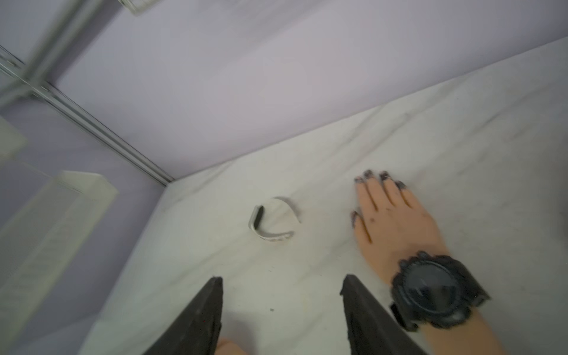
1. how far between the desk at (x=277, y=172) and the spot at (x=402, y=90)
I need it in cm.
29.8 cm.
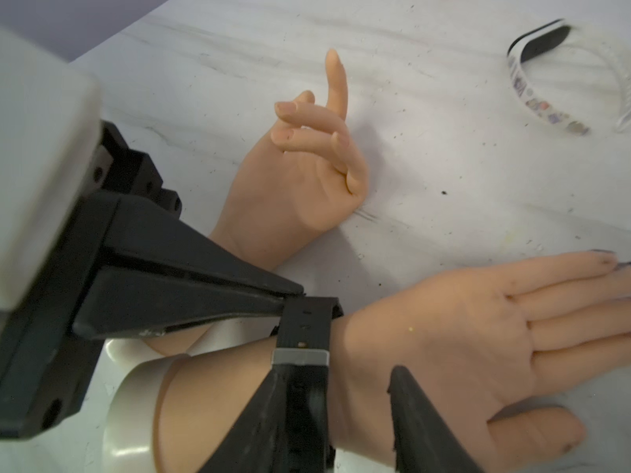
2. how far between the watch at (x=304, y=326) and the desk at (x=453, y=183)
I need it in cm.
14.8 cm.
